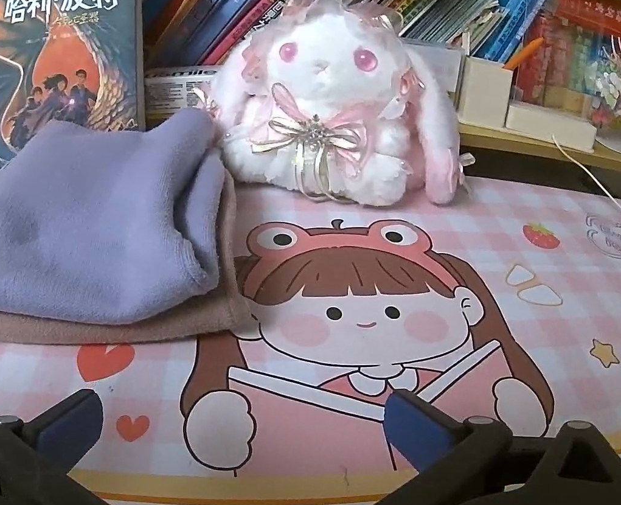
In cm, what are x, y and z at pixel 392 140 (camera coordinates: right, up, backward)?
(6.6, 8.8, -35.0)

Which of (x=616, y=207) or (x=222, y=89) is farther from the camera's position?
(x=616, y=207)

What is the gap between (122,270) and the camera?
23.0cm

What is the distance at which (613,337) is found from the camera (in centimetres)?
27.1

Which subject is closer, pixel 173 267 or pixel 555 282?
pixel 173 267

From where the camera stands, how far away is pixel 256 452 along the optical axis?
0.191 m

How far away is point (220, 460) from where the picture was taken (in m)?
0.185

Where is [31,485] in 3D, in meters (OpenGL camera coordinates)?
(-0.043, -0.037, -0.055)

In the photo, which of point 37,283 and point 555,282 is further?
point 555,282

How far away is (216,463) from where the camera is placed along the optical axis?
18.3cm

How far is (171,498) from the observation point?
0.543ft

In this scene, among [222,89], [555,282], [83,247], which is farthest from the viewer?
[222,89]

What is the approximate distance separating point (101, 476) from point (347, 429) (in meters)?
0.117

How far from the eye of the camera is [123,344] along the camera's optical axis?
0.773ft

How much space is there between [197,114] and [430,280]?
22.6cm

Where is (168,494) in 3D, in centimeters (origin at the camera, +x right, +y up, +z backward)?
(-5.8, -10.3, -16.7)

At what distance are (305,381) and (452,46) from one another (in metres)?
0.409

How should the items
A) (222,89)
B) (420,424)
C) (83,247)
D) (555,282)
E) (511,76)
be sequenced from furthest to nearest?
(511,76), (222,89), (555,282), (83,247), (420,424)

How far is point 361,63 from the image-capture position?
326 mm

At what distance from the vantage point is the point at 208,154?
0.335 metres

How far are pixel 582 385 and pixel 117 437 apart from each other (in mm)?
264

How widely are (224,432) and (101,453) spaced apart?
59 mm

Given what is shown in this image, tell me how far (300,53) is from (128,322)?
23.8 centimetres
